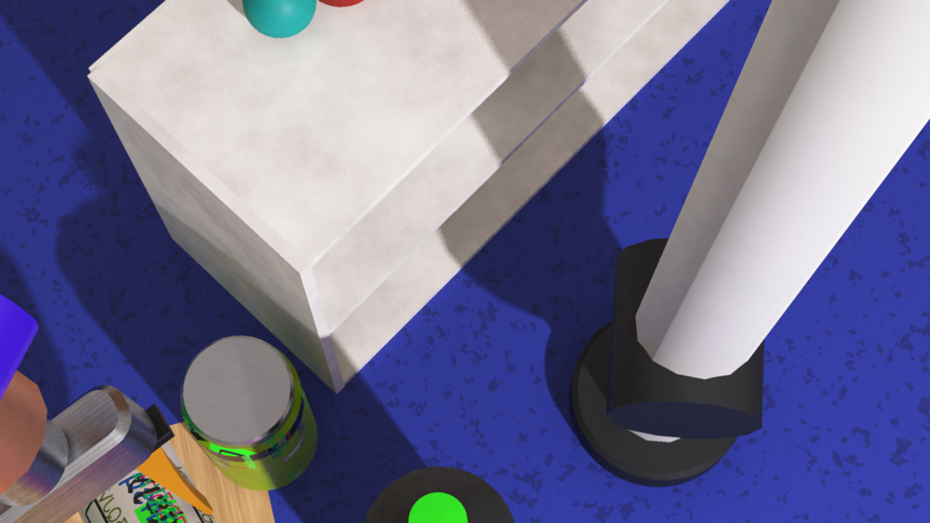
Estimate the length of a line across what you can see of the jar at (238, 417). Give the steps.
Actual span: about 7.6 cm
Edge pixels: (192, 435), (304, 392)
Span in the image = sqrt((304 - 192)^2 + (435 - 392)^2) = 120 px
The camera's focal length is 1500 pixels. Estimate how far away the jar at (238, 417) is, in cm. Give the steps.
Distance from the camera = focal length * actual span / span in the image = 1500 * 7.6 / 120 = 95.0 cm
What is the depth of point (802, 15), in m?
0.511
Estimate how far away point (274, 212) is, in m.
0.850
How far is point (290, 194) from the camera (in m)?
0.854
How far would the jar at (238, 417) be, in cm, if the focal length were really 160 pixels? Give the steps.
Distance from the camera = focal length * actual span / span in the image = 160 * 7.6 / 120 = 10.1 cm
